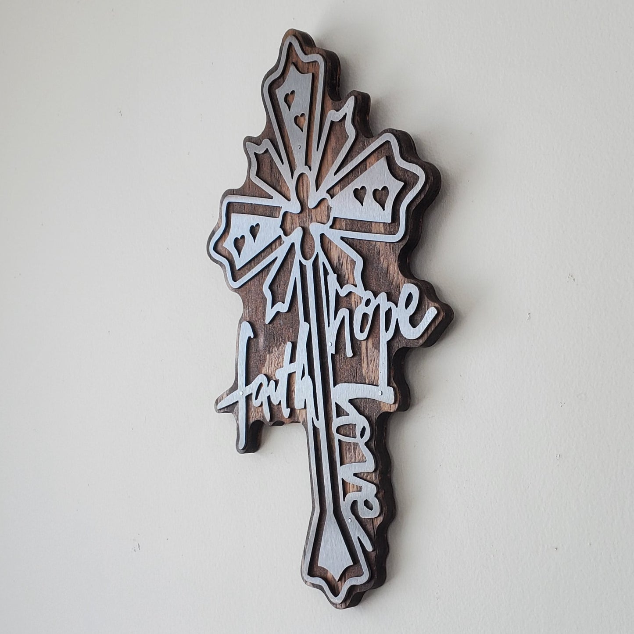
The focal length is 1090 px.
### What's the physical length of the dark stained wood?
About 37.5 centimetres

### The wall art piece — real length?
About 39.5 centimetres

### How far away from the viewer does the wall art piece sit?
About 76.6 centimetres

